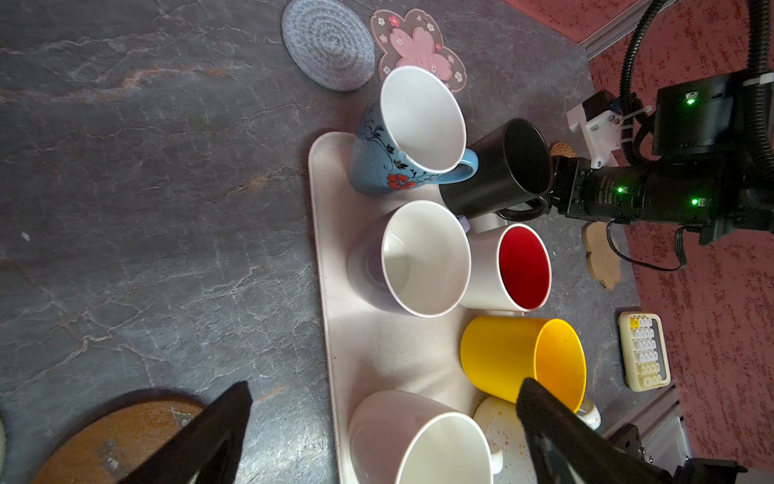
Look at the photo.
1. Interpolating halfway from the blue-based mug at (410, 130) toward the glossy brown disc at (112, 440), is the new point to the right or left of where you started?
Left.
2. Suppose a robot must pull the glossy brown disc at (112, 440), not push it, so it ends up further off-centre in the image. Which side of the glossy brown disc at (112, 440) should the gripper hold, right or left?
Left.
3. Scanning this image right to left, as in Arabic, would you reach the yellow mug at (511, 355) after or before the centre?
Before.
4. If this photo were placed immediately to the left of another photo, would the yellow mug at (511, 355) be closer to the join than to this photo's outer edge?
Yes.
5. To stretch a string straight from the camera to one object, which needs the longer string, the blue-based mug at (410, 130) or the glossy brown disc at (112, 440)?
The blue-based mug.
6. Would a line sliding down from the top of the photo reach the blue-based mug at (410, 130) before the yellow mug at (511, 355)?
Yes.
